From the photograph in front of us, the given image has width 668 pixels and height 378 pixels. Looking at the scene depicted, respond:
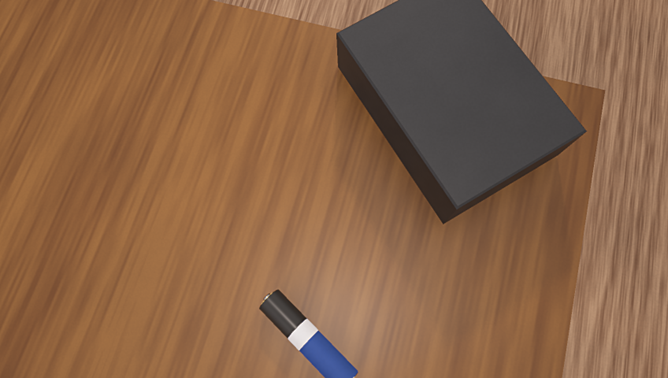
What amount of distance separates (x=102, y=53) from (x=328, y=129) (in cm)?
11.5

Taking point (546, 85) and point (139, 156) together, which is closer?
point (546, 85)

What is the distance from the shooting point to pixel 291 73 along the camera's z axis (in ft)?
0.73

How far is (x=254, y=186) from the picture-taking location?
0.21 meters

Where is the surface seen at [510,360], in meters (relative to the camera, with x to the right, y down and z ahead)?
(0.068, 0.066, 0.186)

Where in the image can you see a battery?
[306, 337]

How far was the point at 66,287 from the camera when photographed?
0.20m

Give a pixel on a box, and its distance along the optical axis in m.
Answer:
(454, 98), 0.186 m

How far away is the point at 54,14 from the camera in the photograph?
0.24 meters

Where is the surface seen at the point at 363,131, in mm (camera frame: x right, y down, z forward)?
(13, -26, 214)

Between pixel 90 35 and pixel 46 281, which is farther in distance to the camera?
pixel 90 35

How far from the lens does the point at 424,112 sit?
7.28 inches

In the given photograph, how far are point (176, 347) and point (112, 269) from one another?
0.04 metres

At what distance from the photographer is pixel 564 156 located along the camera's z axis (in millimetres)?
208

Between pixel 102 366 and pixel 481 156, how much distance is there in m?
0.17

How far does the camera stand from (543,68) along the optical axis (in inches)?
8.66

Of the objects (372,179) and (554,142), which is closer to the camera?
(554,142)

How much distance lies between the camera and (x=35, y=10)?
9.33 inches

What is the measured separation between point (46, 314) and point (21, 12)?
148 mm
